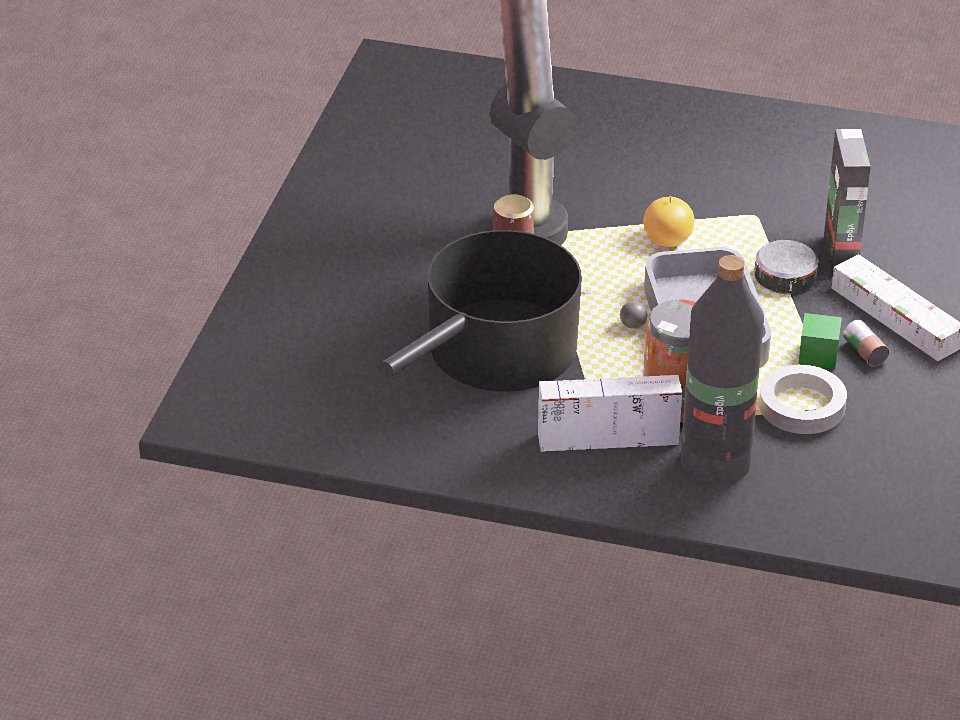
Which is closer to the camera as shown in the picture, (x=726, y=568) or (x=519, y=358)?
(x=519, y=358)

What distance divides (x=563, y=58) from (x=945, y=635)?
1.809 m

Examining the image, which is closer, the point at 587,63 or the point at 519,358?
the point at 519,358

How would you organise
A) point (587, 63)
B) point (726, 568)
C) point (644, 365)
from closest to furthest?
1. point (644, 365)
2. point (726, 568)
3. point (587, 63)

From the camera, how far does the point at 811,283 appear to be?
364.4 cm

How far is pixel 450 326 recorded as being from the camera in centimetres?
338.9

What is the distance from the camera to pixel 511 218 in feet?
11.660

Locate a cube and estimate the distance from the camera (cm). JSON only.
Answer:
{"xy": [819, 340], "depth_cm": 349.3}

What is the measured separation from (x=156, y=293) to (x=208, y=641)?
931 mm

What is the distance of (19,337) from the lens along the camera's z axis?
16.104 feet

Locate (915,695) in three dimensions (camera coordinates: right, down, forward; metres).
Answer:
(0.683, 0.526, 4.217)

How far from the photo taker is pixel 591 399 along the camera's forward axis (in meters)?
3.337

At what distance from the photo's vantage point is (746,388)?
325.2 centimetres

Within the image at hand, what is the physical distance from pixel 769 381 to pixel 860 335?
0.507 feet

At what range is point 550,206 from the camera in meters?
3.699

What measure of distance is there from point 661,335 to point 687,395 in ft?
0.324

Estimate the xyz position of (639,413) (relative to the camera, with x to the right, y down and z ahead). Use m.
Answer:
(0.199, 0.067, 3.358)

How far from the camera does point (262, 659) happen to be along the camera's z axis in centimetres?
427.0
